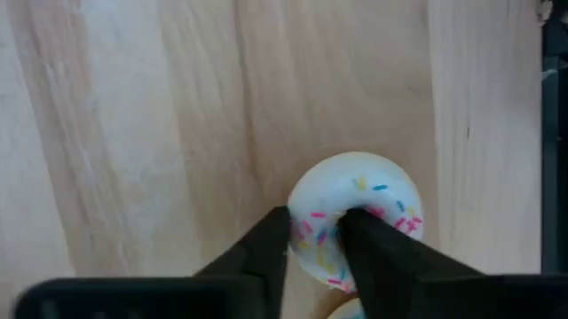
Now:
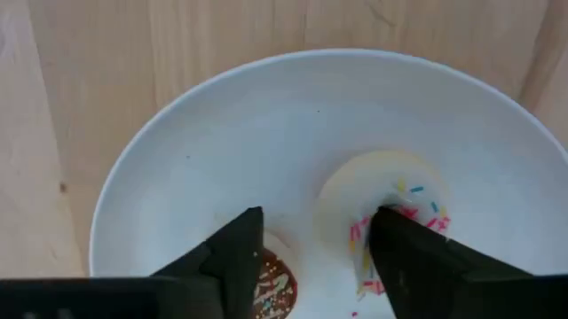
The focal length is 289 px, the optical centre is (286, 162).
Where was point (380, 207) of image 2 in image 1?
on the gripper
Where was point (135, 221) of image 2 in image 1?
out of view
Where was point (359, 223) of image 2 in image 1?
moved
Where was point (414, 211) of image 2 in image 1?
moved
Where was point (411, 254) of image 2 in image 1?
on the gripper
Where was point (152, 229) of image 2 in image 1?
out of view
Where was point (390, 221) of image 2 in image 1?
on the gripper
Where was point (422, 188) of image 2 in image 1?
moved
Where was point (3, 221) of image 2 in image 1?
out of view
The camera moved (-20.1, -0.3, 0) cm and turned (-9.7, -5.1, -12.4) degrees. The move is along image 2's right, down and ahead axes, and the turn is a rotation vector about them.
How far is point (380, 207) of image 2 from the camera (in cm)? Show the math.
Same point in image 1: it moves with the camera, so can't triangulate
Depth by eye ≈ 10.2 cm
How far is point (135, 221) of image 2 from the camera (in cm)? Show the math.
Same point in image 1: out of view, so can't triangulate
Depth by eye ≈ 12.6 cm
